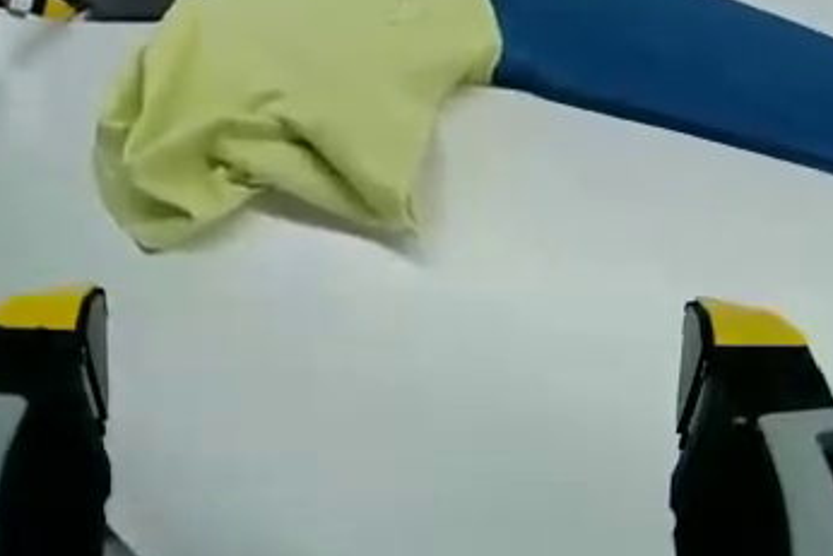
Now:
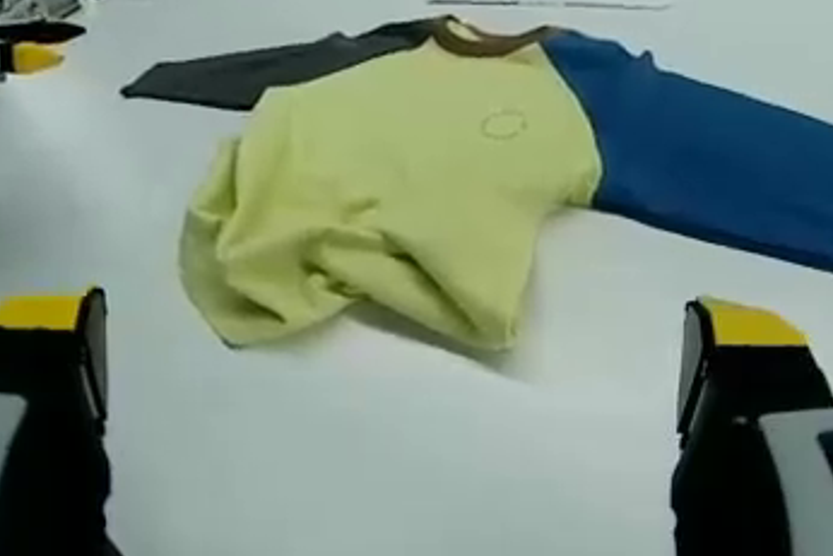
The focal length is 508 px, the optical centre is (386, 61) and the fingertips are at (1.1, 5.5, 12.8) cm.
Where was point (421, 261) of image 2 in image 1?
[318, 145]
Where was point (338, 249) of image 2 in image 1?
[238, 140]
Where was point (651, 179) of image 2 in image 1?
[555, 56]
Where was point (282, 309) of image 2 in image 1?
[190, 206]
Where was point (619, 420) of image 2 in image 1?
[527, 298]
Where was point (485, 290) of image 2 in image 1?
[380, 169]
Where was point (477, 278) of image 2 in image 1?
[373, 158]
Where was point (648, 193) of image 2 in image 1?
[552, 70]
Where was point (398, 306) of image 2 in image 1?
[299, 193]
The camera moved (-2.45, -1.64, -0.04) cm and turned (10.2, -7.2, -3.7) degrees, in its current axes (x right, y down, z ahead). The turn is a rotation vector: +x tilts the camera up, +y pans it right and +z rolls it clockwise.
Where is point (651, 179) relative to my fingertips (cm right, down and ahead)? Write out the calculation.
In image 1: (555, 56)
Lens distortion: too large to triangulate
Depth ≈ 25.7 cm
Right of the camera ≈ 15.1 cm
Down from the camera ≈ 6.7 cm
Offset = (right, down, depth) − fingertips = (15.1, 6.7, 25.7) − (1.1, 5.5, 12.8) = (14.0, 1.2, 12.9) cm
If I closed now, would that point be between the fingertips? no
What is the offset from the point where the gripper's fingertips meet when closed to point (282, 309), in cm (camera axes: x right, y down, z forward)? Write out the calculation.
In image 1: (190, 206)
Lens distortion: too large to triangulate
Depth ≈ 23.2 cm
Right of the camera ≈ -5.3 cm
Down from the camera ≈ 12.6 cm
Offset = (right, down, depth) − fingertips = (-5.3, 12.6, 23.2) − (1.1, 5.5, 12.8) = (-6.4, 7.1, 10.4) cm
If I closed now, would that point be between the fingertips? no
